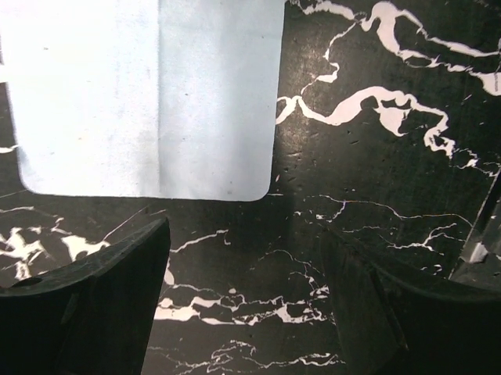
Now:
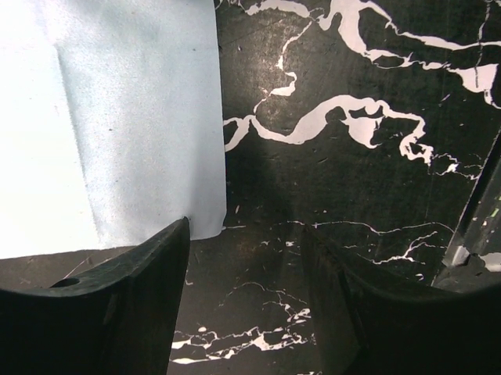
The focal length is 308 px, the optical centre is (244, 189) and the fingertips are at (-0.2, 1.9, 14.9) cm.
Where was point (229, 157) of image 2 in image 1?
[277, 129]
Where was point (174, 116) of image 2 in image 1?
[238, 89]
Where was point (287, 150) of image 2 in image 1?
[325, 129]
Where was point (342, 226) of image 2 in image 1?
[368, 206]
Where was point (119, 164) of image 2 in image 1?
[188, 124]
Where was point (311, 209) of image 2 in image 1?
[342, 186]
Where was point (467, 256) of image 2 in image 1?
[485, 255]
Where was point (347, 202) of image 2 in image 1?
[373, 184]
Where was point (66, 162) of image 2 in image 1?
[147, 117]
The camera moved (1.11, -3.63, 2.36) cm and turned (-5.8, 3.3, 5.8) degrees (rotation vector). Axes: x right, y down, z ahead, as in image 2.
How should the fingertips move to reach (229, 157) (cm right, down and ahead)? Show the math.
In image 1: (277, 129)
Lens distortion: small
With the camera's turn undone = (277, 129) rotated by (5.8, -3.3, -5.8) degrees = (252, 94)
Disparity in y = 94 − 157 = -63 px
Pixels from centre = 94 − 189 = -95 px
Depth = (focal length × move down − pixels from centre × move ahead) / disparity = (308 × (-3.63) − (-95) × 2.36) / (-63) = (-1118.04 − (-224.2)) / (-63) = -893.84 / (-63) = 14.2 cm
Right of the camera = (x − centre x) × depth / focal length = (229 − 244) × 14.2 / 308 = -0.7 cm
Down from the camera = (y − centre y) × depth / focal length = (157 − 189) × 14.2 / 308 = -1.5 cm
Offset = (right, down, depth) − fingertips = (-0.7, -1.5, 14.2) − (-0.2, 1.9, 14.9) = (-0.5, -3.4, -0.7) cm
Between the fingers? no
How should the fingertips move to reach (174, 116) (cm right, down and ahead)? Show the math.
In image 1: (238, 89)
Lens distortion: small
With the camera's turn undone = (238, 89) rotated by (5.8, -3.3, -5.8) degrees = (207, 55)
Disparity in y = 55 − 116 = -61 px
Pixels from centre = 55 − 189 = -134 px
Depth = (focal length × move down − pixels from centre × move ahead) / disparity = (308 × (-3.63) − (-134) × 2.36) / (-61) = (-1118.04 − (-316.24)) / (-61) = -801.8 / (-61) = 13.1 cm
Right of the camera = (x − centre x) × depth / focal length = (174 − 244) × 13.1 / 308 = -3.0 cm
Down from the camera = (y − centre y) × depth / focal length = (116 − 189) × 13.1 / 308 = -3.1 cm
Offset = (right, down, depth) − fingertips = (-3.0, -3.1, 13.1) − (-0.2, 1.9, 14.9) = (-2.8, -5.0, -1.8) cm
Between the fingers? no
